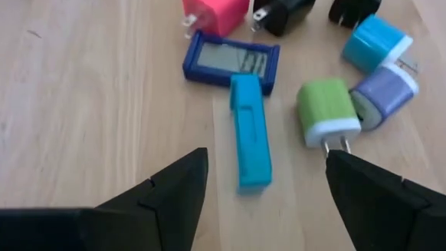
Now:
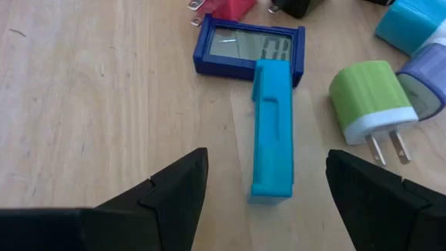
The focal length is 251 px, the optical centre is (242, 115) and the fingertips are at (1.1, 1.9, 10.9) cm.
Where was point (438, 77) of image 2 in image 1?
[382, 95]
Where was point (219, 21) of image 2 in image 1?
[207, 37]
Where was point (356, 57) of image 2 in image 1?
[324, 72]
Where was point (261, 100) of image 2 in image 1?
[239, 107]
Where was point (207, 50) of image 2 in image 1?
[195, 61]
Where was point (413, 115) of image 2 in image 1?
[358, 125]
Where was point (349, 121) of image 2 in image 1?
[307, 127]
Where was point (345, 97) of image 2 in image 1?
[305, 107]
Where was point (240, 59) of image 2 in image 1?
[222, 70]
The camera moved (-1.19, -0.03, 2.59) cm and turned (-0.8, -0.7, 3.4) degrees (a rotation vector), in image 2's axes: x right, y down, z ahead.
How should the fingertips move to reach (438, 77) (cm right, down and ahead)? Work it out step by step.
Match in image 1: (382, 95)
Lens distortion: small
Corrected for the turn = (382, 95) rotated by (0.8, 0.7, -3.4) degrees = (385, 83)
Disparity in x = 385 − 438 = -53 px
Pixels from centre = 385 − 242 = 143 px
Depth = (focal length × move right − pixels from centre × move ahead) / disparity = (251 × (-1.19) − 143 × 2.59) / (-53) = (-298.69 − 370.37) / (-53) = -669.06 / (-53) = 12.6 cm
Right of the camera ≈ 10.0 cm
Down from the camera ≈ -2.0 cm
From the fingertips = (right, down, depth) − fingertips = (10.0, -2.0, 12.6) − (1.1, 1.9, 10.9) = (8.9, -3.9, 1.7) cm
Between the fingers? no
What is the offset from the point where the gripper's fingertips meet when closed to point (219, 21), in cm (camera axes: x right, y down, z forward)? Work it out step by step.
Match in image 1: (207, 37)
Lens distortion: small
Corrected for the turn = (207, 37) rotated by (0.8, 0.7, -3.4) degrees = (205, 35)
Disparity in x = 205 − 219 = -14 px
Pixels from centre = 205 − 242 = -37 px
Depth = (focal length × move right − pixels from centre × move ahead) / disparity = (251 × (-1.19) − (-37) × 2.59) / (-14) = (-298.69 − (-95.83)) / (-14) = -202.86 / (-14) = 14.5 cm
Right of the camera = (x − centre x) × depth / focal length = (219 − 242) × 14.5 / 251 = -1.3 cm
Down from the camera = (y − centre y) × depth / focal length = (21 − 115) × 14.5 / 251 = -5.4 cm
From the fingertips = (right, down, depth) − fingertips = (-1.3, -5.4, 14.5) − (1.1, 1.9, 10.9) = (-2.4, -7.3, 3.6) cm
Between the fingers? no
